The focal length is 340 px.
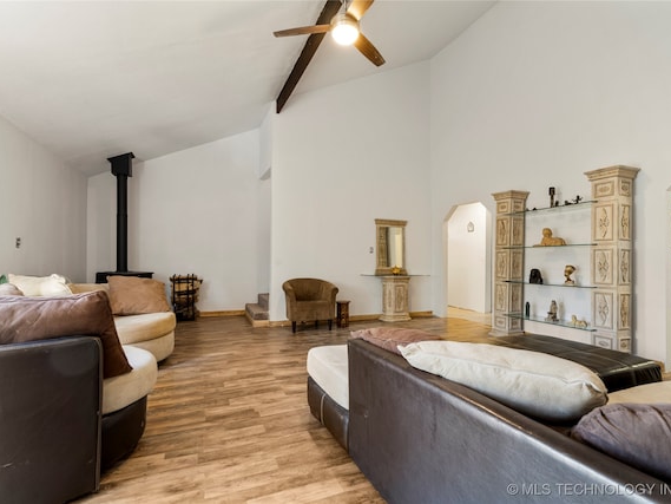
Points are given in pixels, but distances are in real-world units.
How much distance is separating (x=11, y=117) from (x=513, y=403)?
5078 millimetres

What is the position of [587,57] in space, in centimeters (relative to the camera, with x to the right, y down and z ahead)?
(303, -234, 402)

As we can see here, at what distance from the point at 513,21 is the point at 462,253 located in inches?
170

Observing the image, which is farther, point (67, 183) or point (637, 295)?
point (67, 183)

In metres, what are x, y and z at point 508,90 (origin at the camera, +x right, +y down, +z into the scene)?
(2.63, -2.44, 5.10)

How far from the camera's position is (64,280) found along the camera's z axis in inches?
136

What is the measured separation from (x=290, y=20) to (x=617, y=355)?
419cm

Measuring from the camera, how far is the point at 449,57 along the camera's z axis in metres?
6.20

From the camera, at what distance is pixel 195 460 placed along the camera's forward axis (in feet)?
6.30

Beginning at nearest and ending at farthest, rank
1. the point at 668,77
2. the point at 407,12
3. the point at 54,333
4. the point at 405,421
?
1. the point at 405,421
2. the point at 54,333
3. the point at 668,77
4. the point at 407,12

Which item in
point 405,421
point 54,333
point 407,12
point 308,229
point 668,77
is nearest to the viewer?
point 405,421

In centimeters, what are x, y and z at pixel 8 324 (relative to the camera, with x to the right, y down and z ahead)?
(-142, 31, 153)

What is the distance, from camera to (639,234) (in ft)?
11.7

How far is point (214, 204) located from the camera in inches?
261

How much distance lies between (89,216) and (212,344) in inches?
153

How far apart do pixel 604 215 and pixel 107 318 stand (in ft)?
15.0

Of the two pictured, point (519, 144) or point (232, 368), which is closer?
point (232, 368)

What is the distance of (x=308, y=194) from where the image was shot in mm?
5896

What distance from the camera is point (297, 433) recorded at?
2194 millimetres

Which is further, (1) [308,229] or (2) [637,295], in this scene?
(1) [308,229]

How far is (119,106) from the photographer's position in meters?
4.06

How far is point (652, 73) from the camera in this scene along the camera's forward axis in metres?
3.42

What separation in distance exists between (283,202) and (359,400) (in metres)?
4.47
